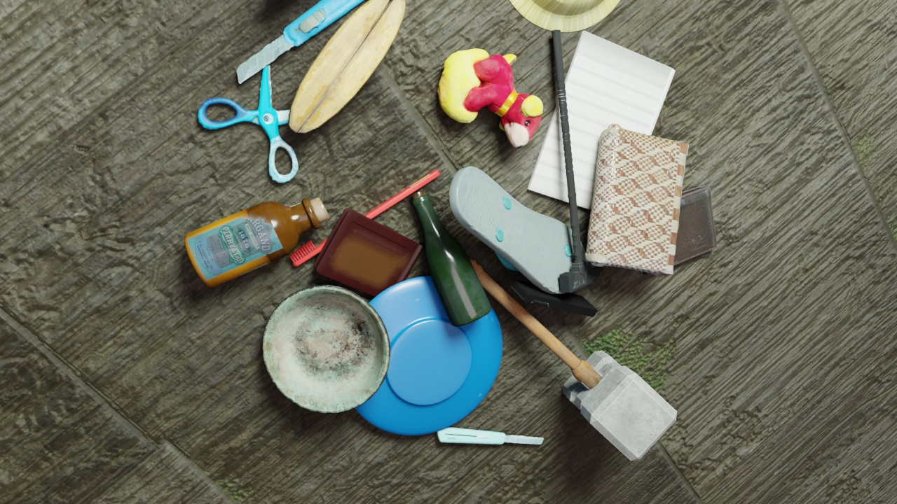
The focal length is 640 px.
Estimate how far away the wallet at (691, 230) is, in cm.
90.5
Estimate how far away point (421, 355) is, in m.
0.833
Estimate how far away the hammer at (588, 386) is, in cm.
85.0
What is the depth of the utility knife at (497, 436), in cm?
91.8
